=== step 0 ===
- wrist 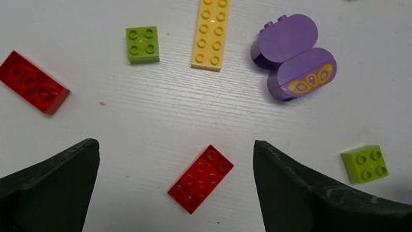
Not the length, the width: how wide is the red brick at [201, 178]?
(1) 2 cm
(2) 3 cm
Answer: 2
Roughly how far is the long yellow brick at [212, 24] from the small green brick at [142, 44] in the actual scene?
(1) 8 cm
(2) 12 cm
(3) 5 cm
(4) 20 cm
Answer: 1
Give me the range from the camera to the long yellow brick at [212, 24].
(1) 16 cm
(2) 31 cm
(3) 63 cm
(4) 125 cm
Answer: 2
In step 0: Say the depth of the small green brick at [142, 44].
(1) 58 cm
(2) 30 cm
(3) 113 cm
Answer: 2
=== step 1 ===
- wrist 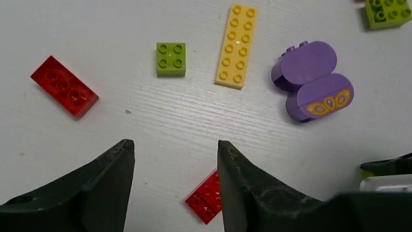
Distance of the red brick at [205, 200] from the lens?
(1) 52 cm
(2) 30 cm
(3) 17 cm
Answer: 2
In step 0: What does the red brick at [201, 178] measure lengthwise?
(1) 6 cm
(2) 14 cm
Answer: 1
